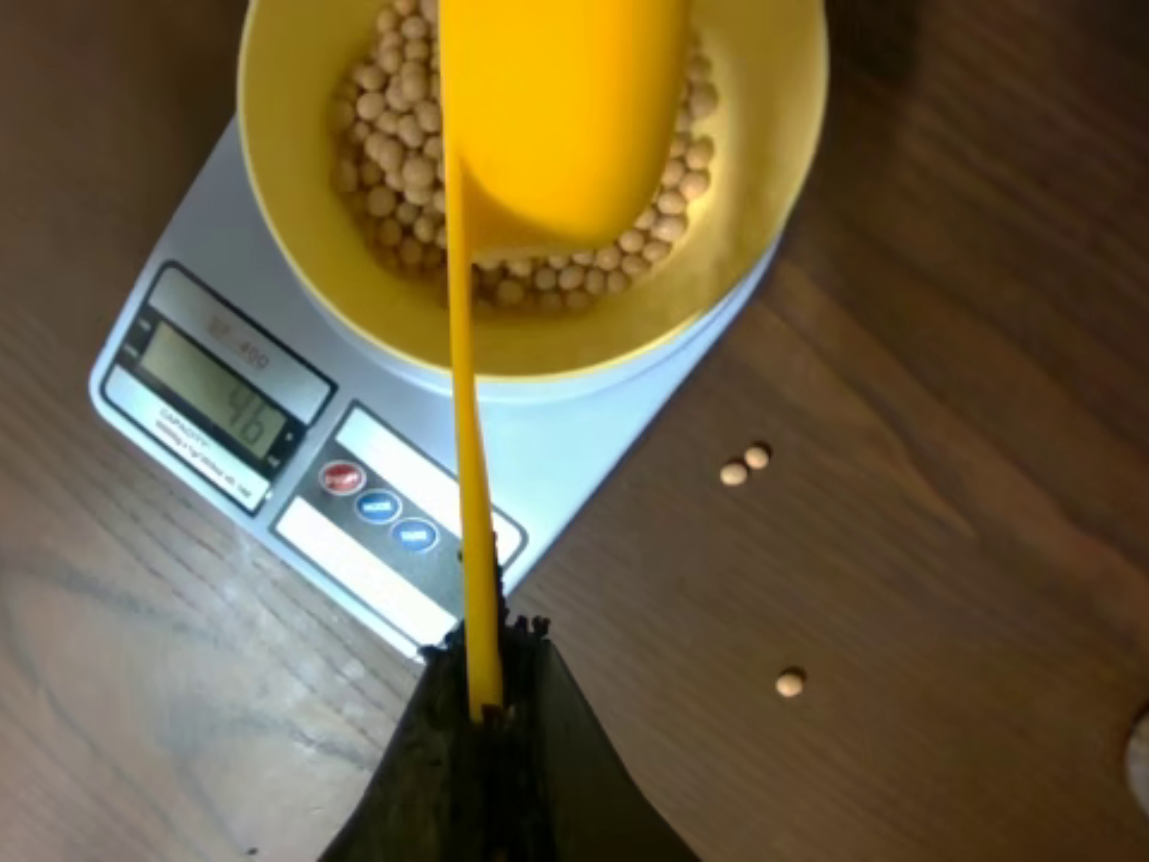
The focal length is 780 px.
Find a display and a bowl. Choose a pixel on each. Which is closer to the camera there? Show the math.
Display: pixel (178, 362), depth ≈ 24.7 cm
Bowl: pixel (338, 274), depth ≈ 17.7 cm
Compare the depths: 17.7 < 24.7
Closer to the camera: bowl
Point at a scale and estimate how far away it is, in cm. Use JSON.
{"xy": [278, 410], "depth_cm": 24.3}
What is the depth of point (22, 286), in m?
0.272
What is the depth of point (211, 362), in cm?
24.4
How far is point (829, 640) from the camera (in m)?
0.244
